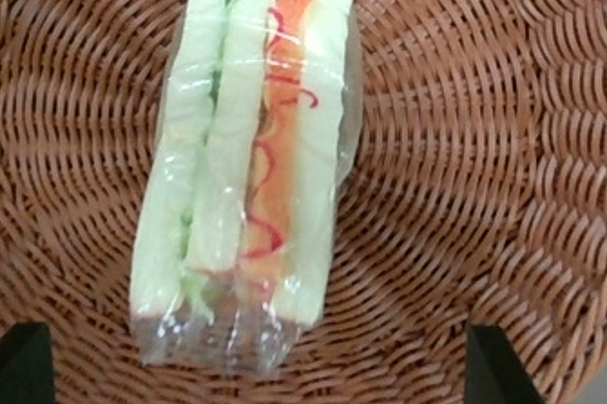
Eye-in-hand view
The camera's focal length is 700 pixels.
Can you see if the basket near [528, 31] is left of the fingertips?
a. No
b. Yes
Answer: a.
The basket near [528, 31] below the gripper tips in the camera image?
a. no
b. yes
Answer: a.
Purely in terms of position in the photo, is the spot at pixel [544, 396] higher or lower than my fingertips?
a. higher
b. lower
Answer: b.
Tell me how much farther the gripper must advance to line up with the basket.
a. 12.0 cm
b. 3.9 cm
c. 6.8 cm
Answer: a.
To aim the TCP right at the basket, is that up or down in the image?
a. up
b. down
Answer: a.
